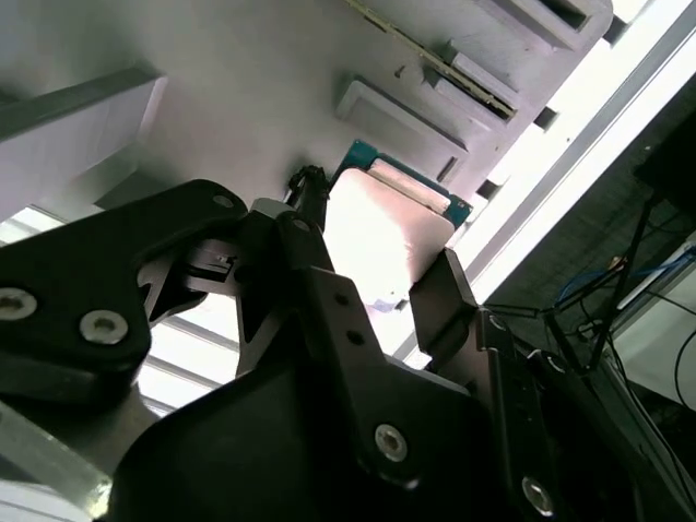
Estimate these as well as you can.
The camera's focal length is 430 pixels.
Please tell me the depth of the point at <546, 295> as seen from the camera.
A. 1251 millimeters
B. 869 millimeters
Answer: A
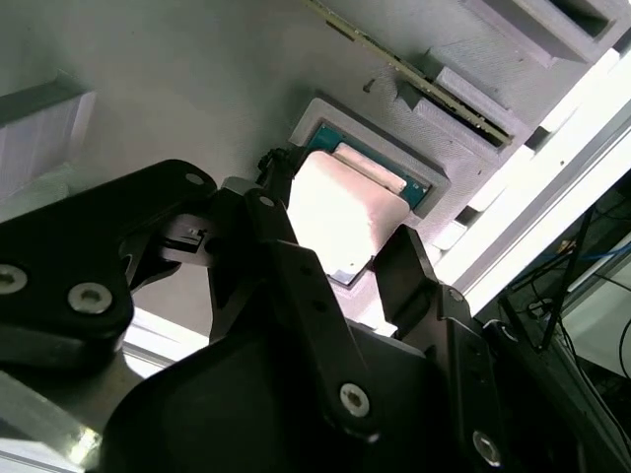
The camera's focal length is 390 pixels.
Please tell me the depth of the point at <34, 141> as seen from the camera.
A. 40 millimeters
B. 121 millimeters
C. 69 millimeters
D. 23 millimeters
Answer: B
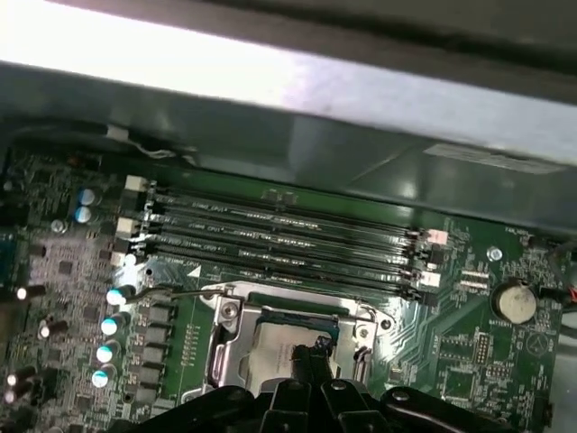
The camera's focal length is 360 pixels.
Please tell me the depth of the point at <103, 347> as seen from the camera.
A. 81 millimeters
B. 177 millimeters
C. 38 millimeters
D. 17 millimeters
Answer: B
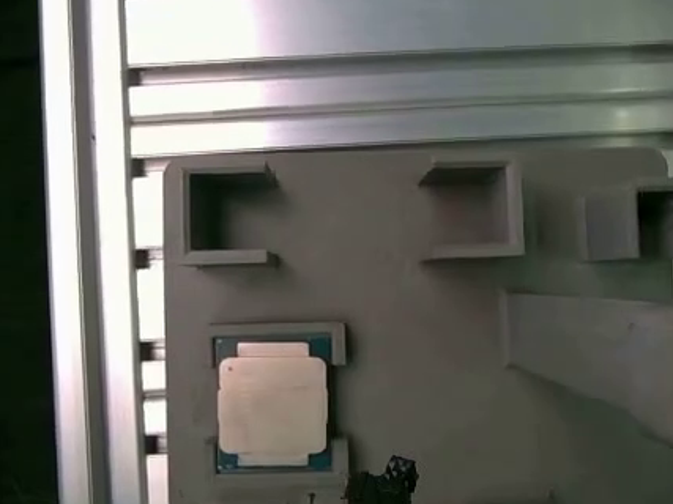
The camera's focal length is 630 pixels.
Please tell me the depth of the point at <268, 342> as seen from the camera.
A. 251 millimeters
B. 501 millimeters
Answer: A
